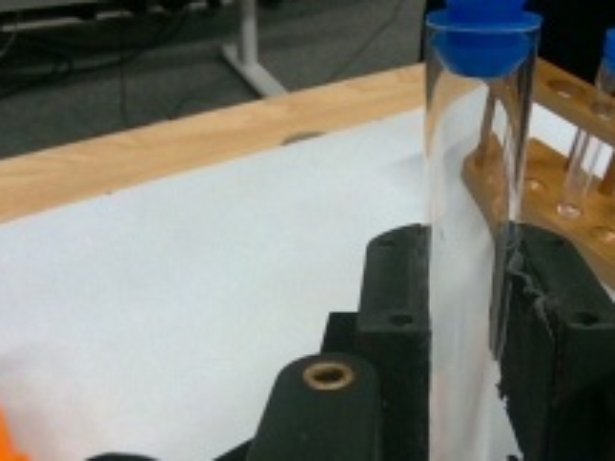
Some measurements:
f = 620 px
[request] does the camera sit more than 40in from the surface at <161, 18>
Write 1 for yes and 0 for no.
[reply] 1
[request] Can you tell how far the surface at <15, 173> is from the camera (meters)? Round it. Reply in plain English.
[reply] The camera is separated from the surface at <15, 173> by 0.44m.
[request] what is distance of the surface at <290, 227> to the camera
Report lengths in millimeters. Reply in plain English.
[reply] Along the camera's viewing axis, the surface at <290, 227> is 372mm out.
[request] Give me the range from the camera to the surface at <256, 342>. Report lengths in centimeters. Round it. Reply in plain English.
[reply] Seen from the camera, the surface at <256, 342> lies at a depth of 30cm.
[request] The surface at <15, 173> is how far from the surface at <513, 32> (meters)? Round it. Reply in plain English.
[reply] Straight-line distance, the surface at <513, 32> to the surface at <15, 173>: 0.44m.
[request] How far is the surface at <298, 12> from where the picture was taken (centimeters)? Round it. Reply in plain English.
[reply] From where the picture was taken, the surface at <298, 12> is about 230cm away.
